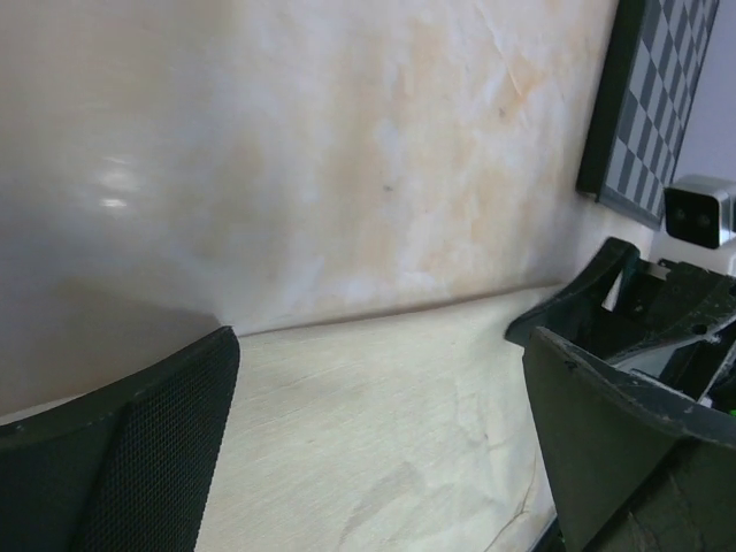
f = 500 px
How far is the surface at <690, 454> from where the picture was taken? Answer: around 2.7 in
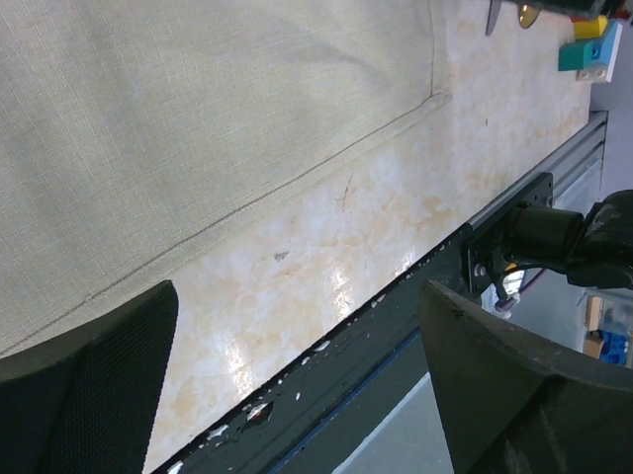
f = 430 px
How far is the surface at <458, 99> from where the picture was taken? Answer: around 14.5 in
